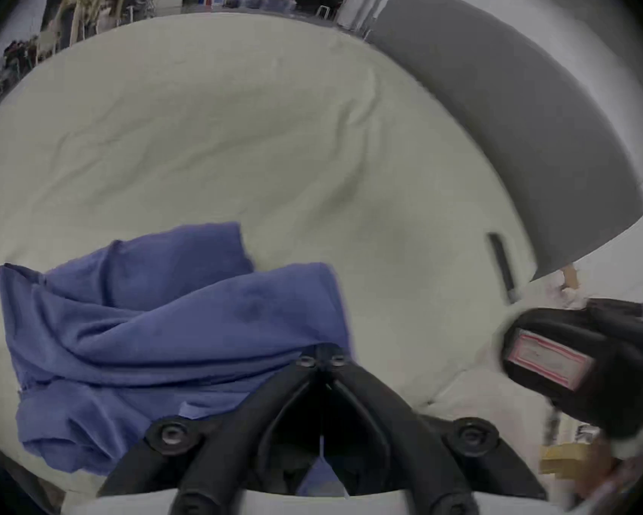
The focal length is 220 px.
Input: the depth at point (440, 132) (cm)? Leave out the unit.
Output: 45.9
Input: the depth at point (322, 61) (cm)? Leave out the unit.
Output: 38.9
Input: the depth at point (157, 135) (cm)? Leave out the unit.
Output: 16.7
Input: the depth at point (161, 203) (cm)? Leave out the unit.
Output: 15.1
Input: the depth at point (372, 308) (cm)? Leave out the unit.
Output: 19.6
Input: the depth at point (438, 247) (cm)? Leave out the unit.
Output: 26.6
